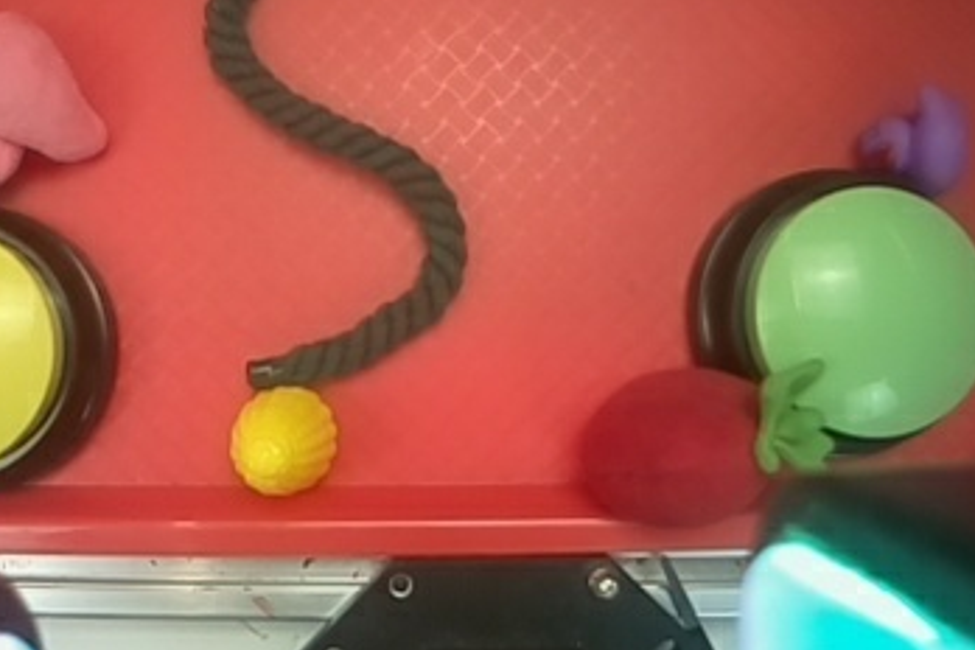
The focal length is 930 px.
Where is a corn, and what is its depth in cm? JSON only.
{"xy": [284, 441], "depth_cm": 25.5}
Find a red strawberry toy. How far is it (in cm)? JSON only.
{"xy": [679, 444], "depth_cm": 25.3}
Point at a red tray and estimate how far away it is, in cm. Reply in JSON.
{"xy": [427, 449], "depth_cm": 28.3}
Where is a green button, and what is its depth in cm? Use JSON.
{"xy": [867, 309], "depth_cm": 25.3}
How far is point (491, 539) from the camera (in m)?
0.269
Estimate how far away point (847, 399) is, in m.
0.254
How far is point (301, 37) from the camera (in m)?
0.287
